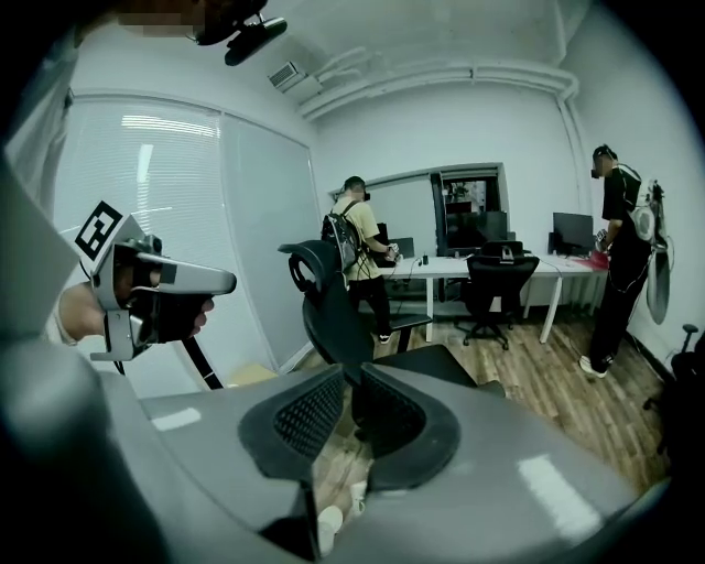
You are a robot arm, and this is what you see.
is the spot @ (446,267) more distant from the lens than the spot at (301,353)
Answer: no
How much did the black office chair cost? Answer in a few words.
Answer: Can't tell from the photo.
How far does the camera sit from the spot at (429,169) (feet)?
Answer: 5.3
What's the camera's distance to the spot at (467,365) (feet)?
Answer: 3.9
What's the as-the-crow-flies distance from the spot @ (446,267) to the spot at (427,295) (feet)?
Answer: 1.1
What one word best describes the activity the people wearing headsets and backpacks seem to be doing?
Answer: Teleoperation
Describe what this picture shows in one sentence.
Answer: A wide-angle view of an office room with a wood-look floor, where two people wearing headgear and backpacks stand by a long white desk with monitors and black chairs, while a hand at the left holds a gripper device with a black-and-white marker.
